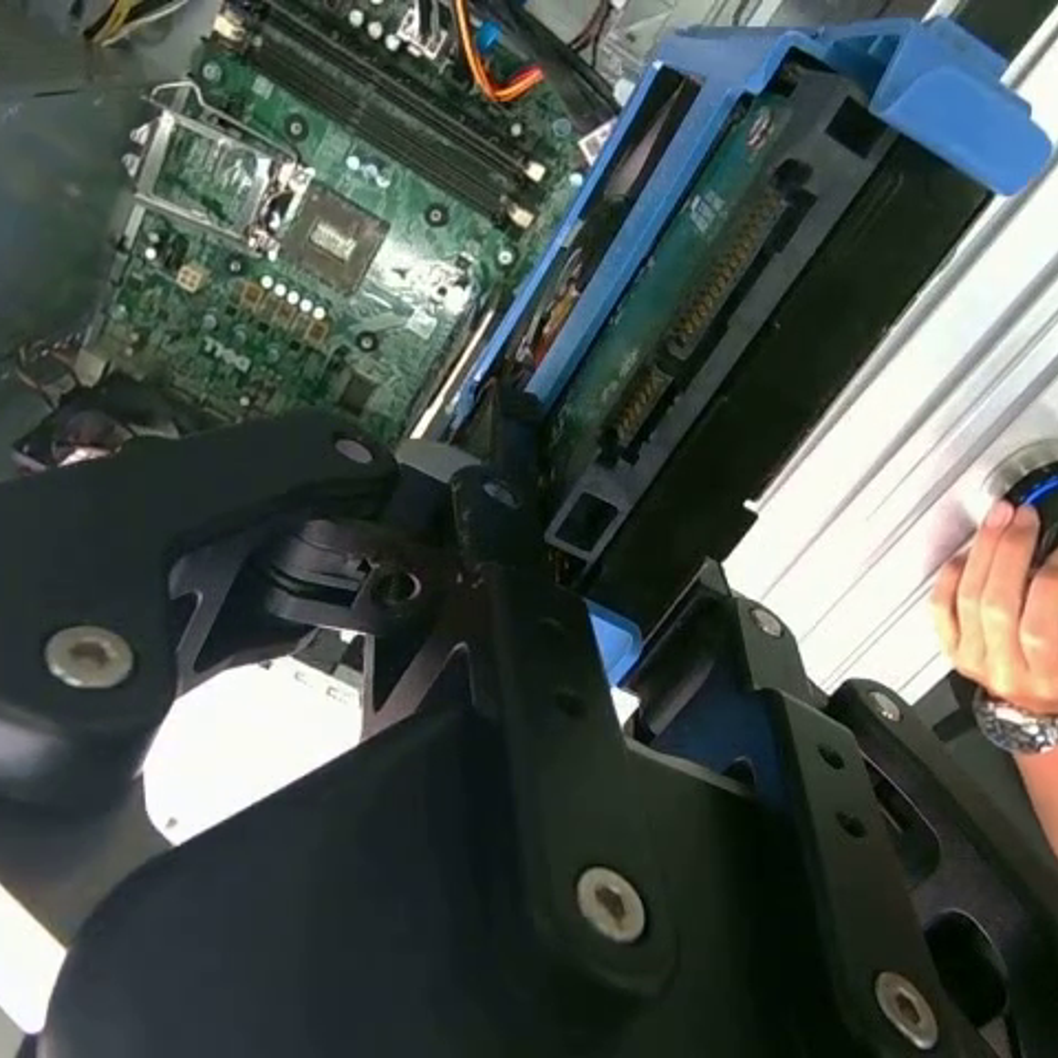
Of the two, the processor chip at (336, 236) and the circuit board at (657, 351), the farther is the processor chip.
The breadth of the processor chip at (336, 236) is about 4.1 cm.
